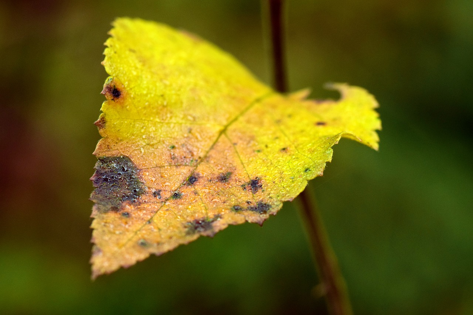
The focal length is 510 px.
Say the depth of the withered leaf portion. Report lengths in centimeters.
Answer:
The camera is 8.7 cm from the withered leaf portion.
